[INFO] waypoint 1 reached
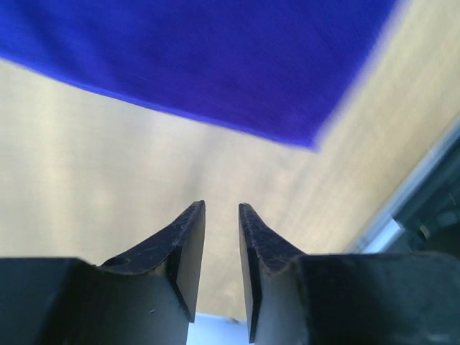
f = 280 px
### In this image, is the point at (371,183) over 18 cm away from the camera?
yes

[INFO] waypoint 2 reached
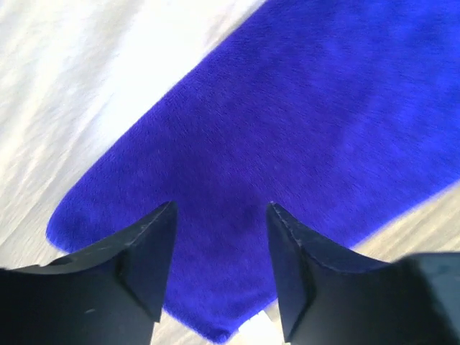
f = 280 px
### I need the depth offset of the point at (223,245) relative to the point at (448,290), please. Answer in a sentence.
From the camera, the point at (223,245) is more distant than the point at (448,290) by 14.8 cm.

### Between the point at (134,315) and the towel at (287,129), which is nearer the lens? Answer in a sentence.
Of the towel at (287,129) and the point at (134,315), the shallower in depth is the point at (134,315).

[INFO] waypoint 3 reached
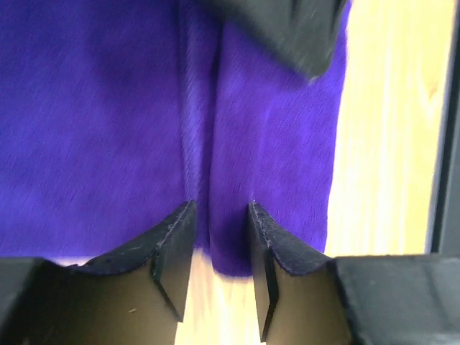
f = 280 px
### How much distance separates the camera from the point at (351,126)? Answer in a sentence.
The z-distance from the camera to the point at (351,126) is 19.7 cm.

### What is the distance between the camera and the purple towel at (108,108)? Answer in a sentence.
Looking through the camera, the purple towel at (108,108) is about 14.1 cm away.

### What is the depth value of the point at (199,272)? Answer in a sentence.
In this image, the depth of the point at (199,272) is roughly 17.5 cm.

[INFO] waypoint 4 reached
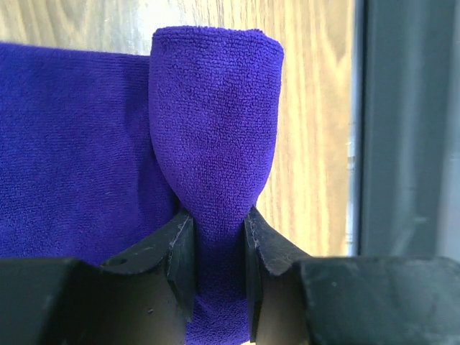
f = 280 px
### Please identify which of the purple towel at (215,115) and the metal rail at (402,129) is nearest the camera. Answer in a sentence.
In this photo, of the purple towel at (215,115) and the metal rail at (402,129), the one closer to the camera is the purple towel.

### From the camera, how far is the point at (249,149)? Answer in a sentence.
The point at (249,149) appears at a camera distance of 11.5 cm.

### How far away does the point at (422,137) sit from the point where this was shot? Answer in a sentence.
Looking through the camera, the point at (422,137) is about 26.9 cm away.

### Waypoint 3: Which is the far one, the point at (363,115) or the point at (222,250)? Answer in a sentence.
Comparing the point at (363,115) with the point at (222,250), the object at greater depth is the point at (363,115).

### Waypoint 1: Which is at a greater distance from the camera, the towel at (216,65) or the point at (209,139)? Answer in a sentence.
Out of the towel at (216,65) and the point at (209,139), the one further from the camera is the point at (209,139).

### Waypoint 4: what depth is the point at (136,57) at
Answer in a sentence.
The camera's distance to the point at (136,57) comes out to 13.5 cm.

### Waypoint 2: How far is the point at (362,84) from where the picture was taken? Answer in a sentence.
The depth at the point at (362,84) is 14.0 cm.

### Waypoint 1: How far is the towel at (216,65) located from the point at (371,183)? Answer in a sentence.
The real-world distance between the towel at (216,65) and the point at (371,183) is approximately 16.2 cm.

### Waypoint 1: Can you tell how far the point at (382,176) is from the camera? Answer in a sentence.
The z-distance from the camera to the point at (382,176) is 23.6 cm.

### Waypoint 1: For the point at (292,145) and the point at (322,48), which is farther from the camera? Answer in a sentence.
Depth comparison of the point at (292,145) and the point at (322,48): the farther is the point at (292,145).

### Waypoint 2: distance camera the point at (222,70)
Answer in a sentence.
The camera's distance to the point at (222,70) comes out to 13.7 cm.

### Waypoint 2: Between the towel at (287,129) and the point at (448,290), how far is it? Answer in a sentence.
The 3D distance between the point at (448,290) and the towel at (287,129) comes to 12.4 cm.

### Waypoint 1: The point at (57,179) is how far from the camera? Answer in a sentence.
From where the picture was taken, the point at (57,179) is about 24.7 cm away.

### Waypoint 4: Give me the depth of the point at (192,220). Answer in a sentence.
The estimated depth of the point at (192,220) from the camera is 11.5 cm.

